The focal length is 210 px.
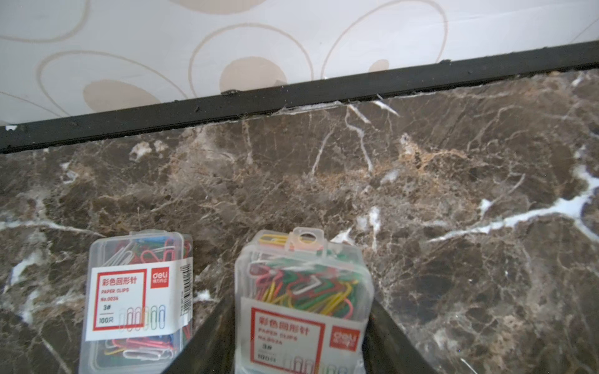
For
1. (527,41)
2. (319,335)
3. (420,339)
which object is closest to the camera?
(319,335)

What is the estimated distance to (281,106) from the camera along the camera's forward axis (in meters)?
0.179

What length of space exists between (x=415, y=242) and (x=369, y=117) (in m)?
0.089

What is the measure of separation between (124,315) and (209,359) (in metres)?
0.085

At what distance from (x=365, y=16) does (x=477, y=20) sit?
9.1 centimetres

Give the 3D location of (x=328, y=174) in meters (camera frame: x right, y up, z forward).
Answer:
(0.022, 0.008, 0.151)

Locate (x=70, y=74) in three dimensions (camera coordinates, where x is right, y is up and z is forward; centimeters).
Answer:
(-16.2, 7.4, 14.9)

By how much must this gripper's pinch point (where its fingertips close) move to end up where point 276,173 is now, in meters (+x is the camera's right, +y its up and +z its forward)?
(-0.015, 0.059, 0.056)

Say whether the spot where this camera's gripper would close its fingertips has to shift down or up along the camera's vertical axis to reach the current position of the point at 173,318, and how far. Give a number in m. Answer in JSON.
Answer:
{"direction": "down", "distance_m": 0.017}

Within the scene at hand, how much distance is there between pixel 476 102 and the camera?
0.520 feet

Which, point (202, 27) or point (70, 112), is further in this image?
point (70, 112)

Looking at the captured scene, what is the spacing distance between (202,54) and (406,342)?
0.621 feet

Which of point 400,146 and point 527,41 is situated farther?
point 527,41

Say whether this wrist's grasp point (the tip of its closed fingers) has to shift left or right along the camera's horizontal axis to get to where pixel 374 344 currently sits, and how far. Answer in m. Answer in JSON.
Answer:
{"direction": "right", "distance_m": 0.028}

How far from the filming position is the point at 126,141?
15.8 cm

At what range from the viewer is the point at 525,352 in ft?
0.423

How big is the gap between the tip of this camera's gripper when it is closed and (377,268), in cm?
6.9

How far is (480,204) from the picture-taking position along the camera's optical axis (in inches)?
5.71

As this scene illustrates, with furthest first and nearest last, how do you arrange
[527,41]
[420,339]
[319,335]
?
[527,41] → [420,339] → [319,335]

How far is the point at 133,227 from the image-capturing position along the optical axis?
0.482ft

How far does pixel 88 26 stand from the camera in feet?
0.404

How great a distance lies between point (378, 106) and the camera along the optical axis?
0.522 ft

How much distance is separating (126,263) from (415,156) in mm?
196

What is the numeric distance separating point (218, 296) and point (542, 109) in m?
0.265

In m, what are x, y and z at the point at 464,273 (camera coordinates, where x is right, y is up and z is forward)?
(0.110, -0.054, 0.138)

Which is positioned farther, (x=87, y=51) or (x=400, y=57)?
(x=400, y=57)

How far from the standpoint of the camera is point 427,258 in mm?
140
